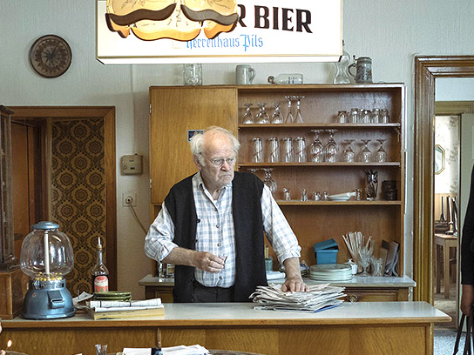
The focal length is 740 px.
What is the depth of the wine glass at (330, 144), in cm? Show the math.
Edges: (331, 129), (331, 162)
Actual size ≈ 22.1 cm
Size in pixels = 162 − 129 = 33 px
Distance from the camera = focal length × actual size / size in pixels = 740 × 22.1 / 33 = 495.6 cm
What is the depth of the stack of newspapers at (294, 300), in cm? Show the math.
Edges: (251, 298), (346, 296)
Actual size ≈ 39.5 cm
Size in pixels = √((346 − 251)² + (298 − 296)²) = 95 px
Distance from the camera = focal length × actual size / size in pixels = 740 × 39.5 / 95 = 307.7 cm
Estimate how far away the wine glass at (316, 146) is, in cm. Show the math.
Edges: (316, 129), (316, 162)
Actual size ≈ 21.9 cm
Size in pixels = 162 − 129 = 33 px
Distance from the camera = focal length × actual size / size in pixels = 740 × 21.9 / 33 = 491.1 cm
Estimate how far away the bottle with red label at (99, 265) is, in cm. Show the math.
Edges: (99, 236), (99, 293)
Actual size ≈ 24.4 cm
Size in pixels = 293 − 236 = 57 px
Distance from the camera = focal length × actual size / size in pixels = 740 × 24.4 / 57 = 316.8 cm
